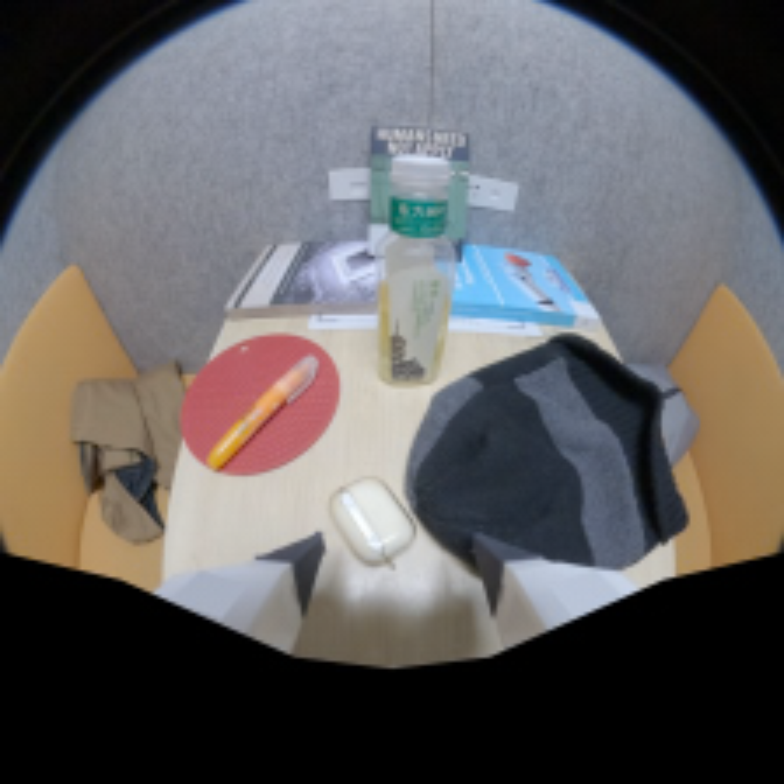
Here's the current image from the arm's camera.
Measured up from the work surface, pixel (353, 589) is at 0.0cm.
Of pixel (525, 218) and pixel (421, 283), pixel (525, 218) is lower.
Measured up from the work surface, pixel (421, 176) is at 18.9cm.
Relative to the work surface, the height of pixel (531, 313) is 1.5cm.
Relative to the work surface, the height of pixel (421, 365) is 3.1cm.
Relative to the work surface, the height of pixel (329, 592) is 0.0cm.
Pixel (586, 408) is 2.3cm above the work surface.
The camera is 22.4cm above the work surface.
